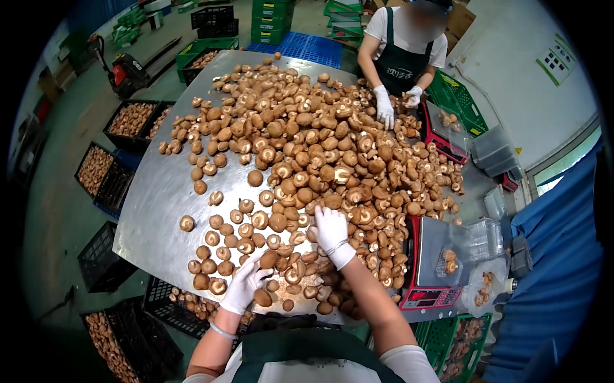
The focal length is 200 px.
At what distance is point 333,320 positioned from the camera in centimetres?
49.3

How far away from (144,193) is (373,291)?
0.750 meters

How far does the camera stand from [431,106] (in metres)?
0.771

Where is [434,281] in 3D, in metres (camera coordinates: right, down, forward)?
(0.395, 0.266, 0.481)

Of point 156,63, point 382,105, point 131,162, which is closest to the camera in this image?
point 382,105

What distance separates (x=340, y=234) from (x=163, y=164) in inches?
24.87

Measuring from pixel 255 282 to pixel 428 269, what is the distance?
491 mm

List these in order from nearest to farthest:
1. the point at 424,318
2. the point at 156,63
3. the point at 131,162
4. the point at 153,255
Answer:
the point at 153,255
the point at 424,318
the point at 131,162
the point at 156,63

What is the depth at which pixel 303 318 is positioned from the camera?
0.417 meters

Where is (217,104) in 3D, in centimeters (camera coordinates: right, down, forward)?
(-36.7, -37.7, 68.1)

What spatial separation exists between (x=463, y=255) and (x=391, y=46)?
0.924 meters

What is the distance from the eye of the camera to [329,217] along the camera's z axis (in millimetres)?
495

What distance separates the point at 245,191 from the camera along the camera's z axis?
58.4 centimetres

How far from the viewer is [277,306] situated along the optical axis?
480 millimetres

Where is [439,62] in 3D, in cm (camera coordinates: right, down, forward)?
(67.8, -69.1, 66.3)

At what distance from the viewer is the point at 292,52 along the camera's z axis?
192.9 cm

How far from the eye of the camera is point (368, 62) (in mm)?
707

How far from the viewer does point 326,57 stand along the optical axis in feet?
6.689

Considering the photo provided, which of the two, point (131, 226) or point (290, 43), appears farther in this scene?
point (290, 43)

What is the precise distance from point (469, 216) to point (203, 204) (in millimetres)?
1104

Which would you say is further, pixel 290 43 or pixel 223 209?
pixel 290 43

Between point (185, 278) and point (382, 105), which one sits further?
point (382, 105)

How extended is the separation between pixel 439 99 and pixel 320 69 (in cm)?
103.5
